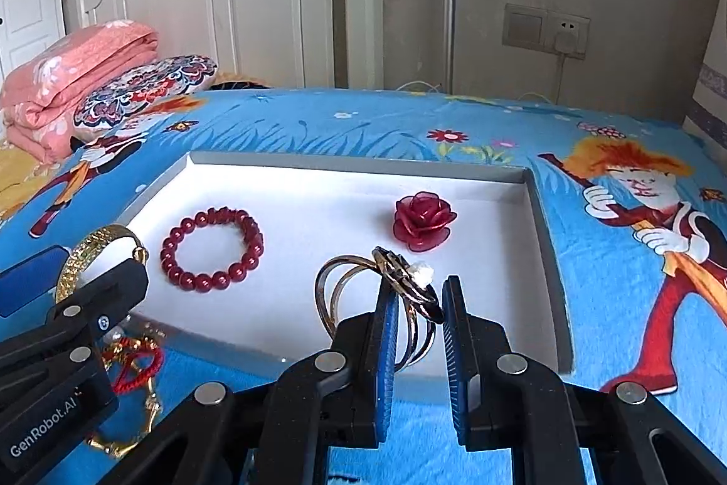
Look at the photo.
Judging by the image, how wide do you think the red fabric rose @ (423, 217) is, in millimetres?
40 mm.
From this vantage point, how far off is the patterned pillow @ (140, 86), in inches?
25.2 in.
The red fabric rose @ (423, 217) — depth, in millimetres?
248 mm.
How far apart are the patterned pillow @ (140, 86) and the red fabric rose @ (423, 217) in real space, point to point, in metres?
0.745 m.
